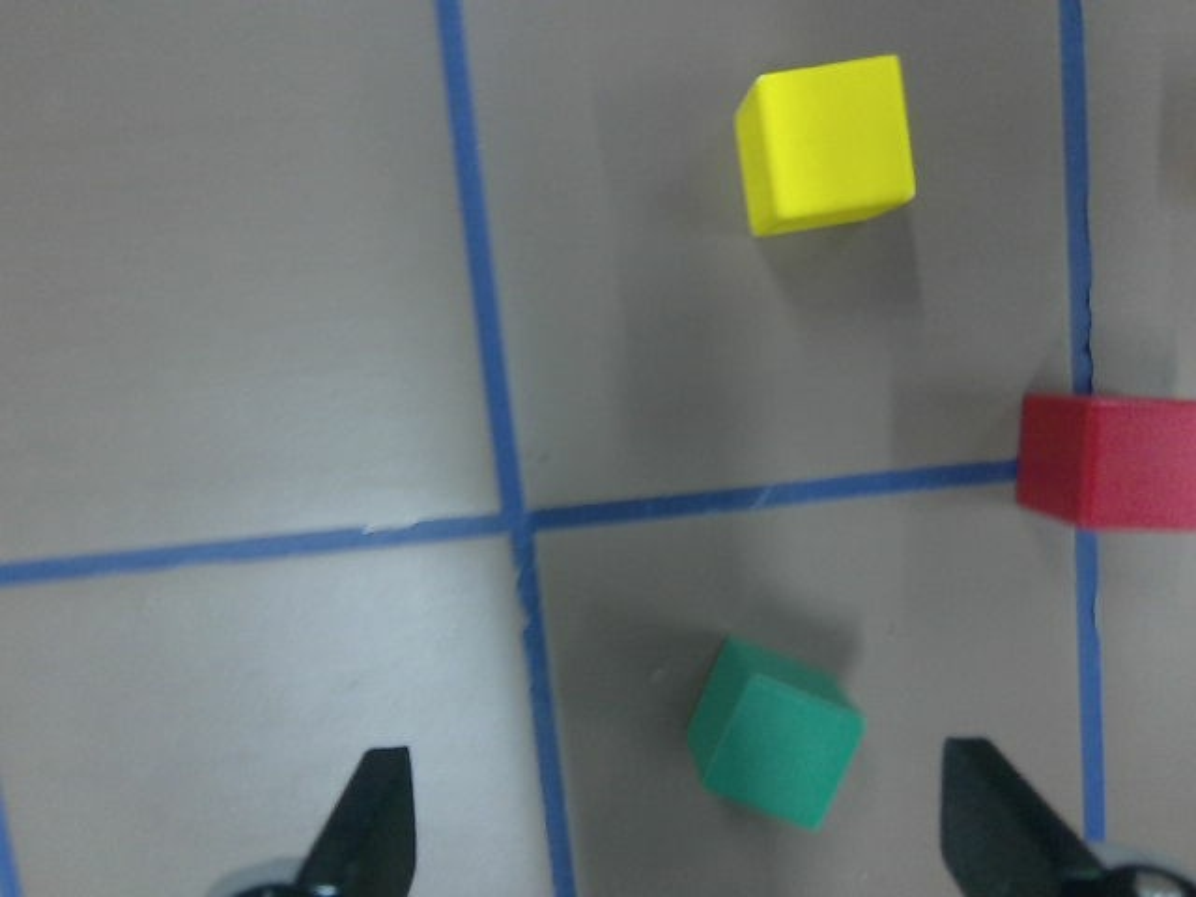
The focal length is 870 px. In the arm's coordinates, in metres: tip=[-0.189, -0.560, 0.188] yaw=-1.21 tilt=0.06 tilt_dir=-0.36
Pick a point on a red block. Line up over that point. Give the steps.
Red block: at (1103, 462)
Where the gripper would land: (617, 558)
Error right in the picture ≈ 0.174 m
Error up in the picture ≈ 0.040 m
Picture right, in the arm's axes = (cos(yaw), sin(yaw)) = (cos(-1.21), sin(-1.21)) = (0.353, -0.936)
Picture up, in the arm's axes = (-sin(yaw), cos(yaw)) = (0.936, 0.353)
Move = error right · picture right + error up · picture up = 0.174 · (0.353, -0.936) + 0.040 · (0.936, 0.353) = (0.099, -0.149) m
Target = tip + move = (-0.189, -0.560) + (0.099, -0.149) = (-0.090, -0.709) m
Length of the move = √(0.099² + (-0.149)²) = 0.179 m
Already lined up (within 0.02 m)? 0.179 ≥ 0.02, so no
